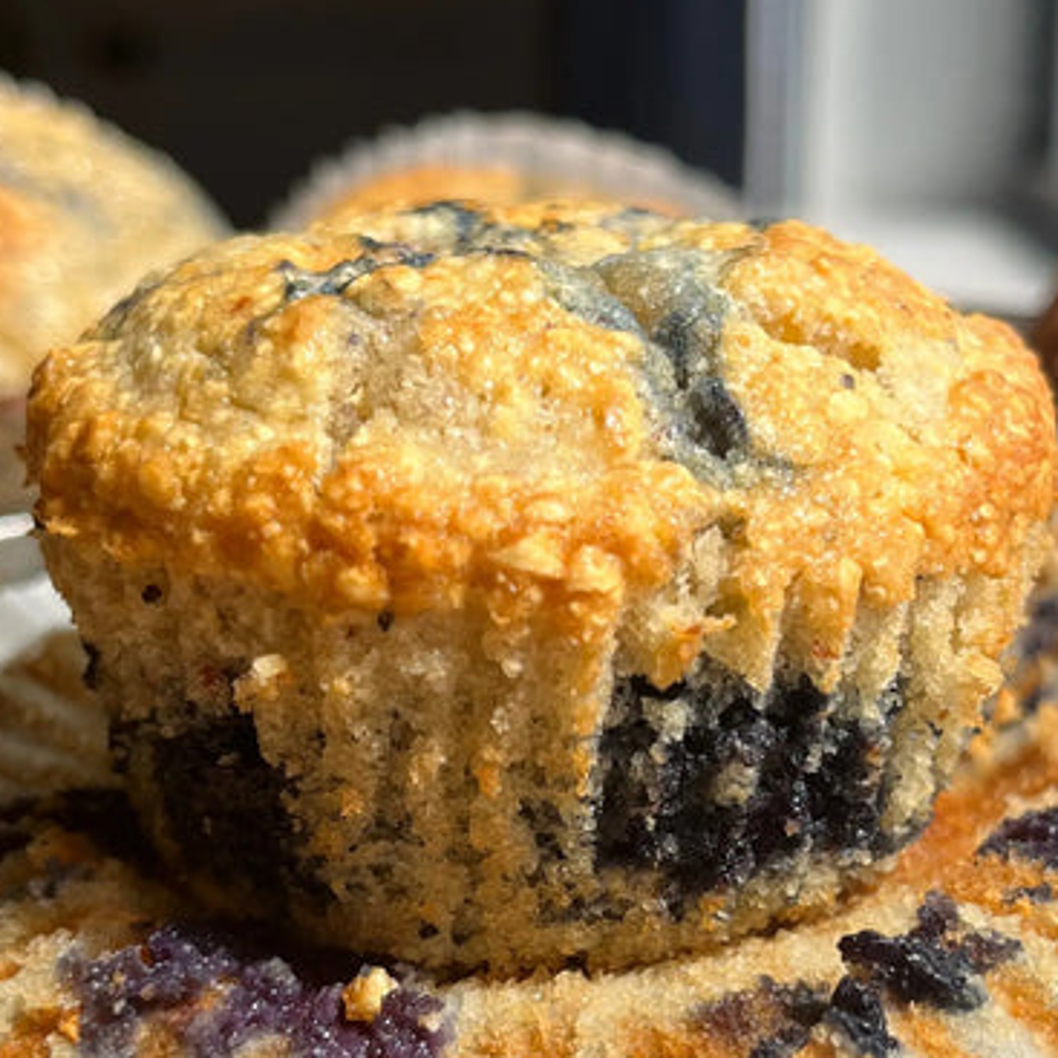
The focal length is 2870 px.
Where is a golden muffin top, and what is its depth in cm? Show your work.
Position in the image: (552, 422)
Endpoints: (30, 405), (1056, 439)
Apparent span = sqrt((1056 - 30)**2 + (439 - 405)**2) = 1027 px
Physical span ~ 7.2 cm
Depth = focal length * physical span / apparent span = 2870 * 7.2 / 1027 = 20.1 cm
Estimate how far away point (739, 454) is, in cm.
19.8
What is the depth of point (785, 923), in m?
0.212
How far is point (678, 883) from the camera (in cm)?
20.6
